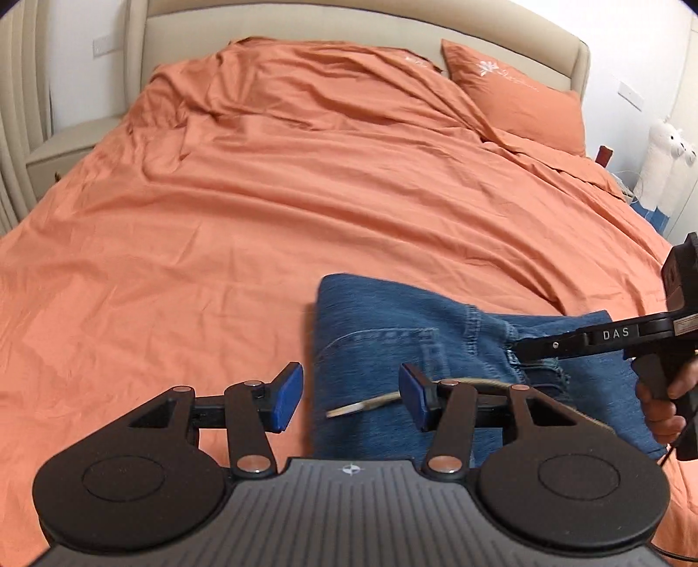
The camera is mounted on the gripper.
Depth to the orange pillow at pixel (518, 100), please. (in cm) Digits only. 89.2
How much further away from here is the orange bedsheet at pixel (305, 183) than point (383, 265), in cm? Digits only. 8.8
Hey, which is nearer the camera, point (269, 469) or the beige headboard at pixel (349, 26)? point (269, 469)
28 centimetres — is point (246, 188) closer than that to the camera? Reply YES or NO. NO
Who is nearer to the camera, point (480, 351) or point (523, 133)? point (480, 351)
Estimate the distance between the camera and point (171, 384). (in cm) Digits only. 23.1
I want to know how far the beige headboard at pixel (349, 26) is from point (523, 133). (in cm) Digits only. 71.1
Less than 30 centimetres between the lens and point (580, 223)? Reply YES or NO. NO
